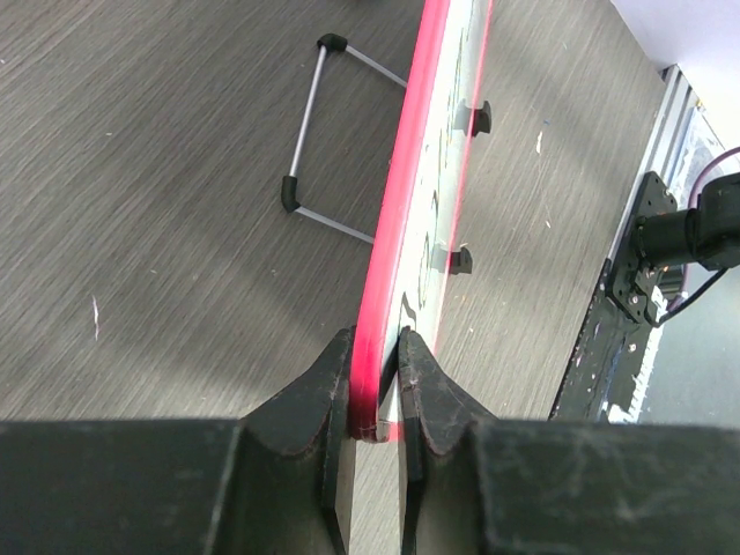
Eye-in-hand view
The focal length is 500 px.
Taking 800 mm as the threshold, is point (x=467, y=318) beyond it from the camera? No
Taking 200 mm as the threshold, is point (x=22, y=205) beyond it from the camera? Yes
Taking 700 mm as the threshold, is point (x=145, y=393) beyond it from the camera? No
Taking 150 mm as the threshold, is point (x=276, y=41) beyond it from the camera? Yes
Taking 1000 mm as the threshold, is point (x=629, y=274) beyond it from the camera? No
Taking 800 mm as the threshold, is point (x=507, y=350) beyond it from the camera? No
